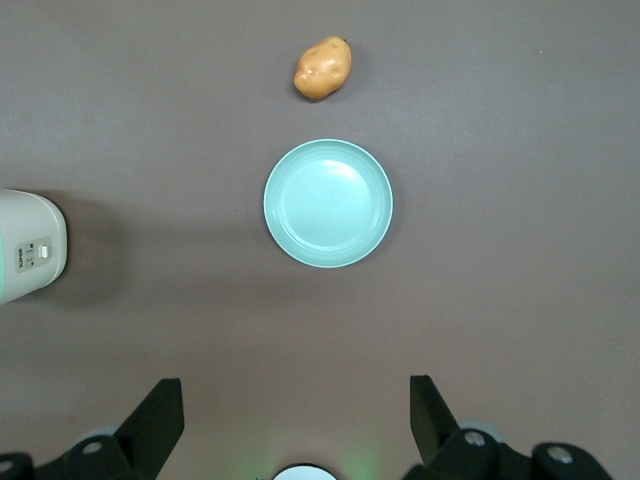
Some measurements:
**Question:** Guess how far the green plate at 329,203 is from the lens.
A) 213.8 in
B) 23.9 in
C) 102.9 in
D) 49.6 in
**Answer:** B

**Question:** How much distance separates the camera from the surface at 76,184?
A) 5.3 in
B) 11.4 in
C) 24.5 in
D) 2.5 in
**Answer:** C

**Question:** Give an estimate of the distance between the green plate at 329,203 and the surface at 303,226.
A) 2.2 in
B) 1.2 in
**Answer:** A

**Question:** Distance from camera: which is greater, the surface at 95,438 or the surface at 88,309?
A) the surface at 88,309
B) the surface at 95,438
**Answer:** A

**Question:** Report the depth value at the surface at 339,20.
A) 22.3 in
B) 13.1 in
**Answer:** A

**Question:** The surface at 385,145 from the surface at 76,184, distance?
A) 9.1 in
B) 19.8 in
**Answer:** B

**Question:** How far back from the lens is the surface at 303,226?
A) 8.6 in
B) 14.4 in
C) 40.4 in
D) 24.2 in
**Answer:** D

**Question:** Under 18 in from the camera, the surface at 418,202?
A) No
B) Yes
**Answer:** A

